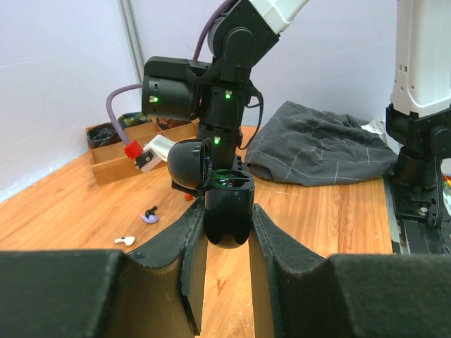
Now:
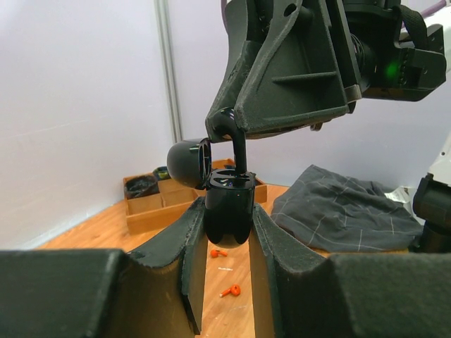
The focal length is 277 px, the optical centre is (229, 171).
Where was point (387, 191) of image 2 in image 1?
[363, 124]
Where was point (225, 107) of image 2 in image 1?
moved
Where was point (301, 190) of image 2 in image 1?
[276, 127]
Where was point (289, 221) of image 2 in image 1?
[265, 158]
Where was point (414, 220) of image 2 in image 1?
[389, 149]
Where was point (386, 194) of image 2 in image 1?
[362, 126]
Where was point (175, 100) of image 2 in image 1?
[136, 38]
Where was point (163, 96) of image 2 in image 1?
[122, 34]
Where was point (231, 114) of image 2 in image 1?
moved
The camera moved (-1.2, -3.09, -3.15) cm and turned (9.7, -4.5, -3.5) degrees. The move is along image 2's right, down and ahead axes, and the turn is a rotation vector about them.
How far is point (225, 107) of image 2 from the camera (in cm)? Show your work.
Match in image 1: it moved, so can't triangulate
Depth ≈ 13.9 cm
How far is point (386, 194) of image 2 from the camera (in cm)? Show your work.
Match in image 1: (362, 126)
Lens distortion: small
With the camera's turn undone = (362, 126) rotated by (-9.7, 4.5, 3.5) degrees = (389, 181)
Shift in y = 181 - 194 = -13 px
Pixels from centre = 181 - 171 = 10 px
Depth = (focal length × move down - pixels from centre × move ahead) / shift = (277 × (-3.09) - 10 × (-3.15)) / (-13) = (-855.93 - (-31.5)) / (-13) = -824.43 / (-13) = 63.4 cm
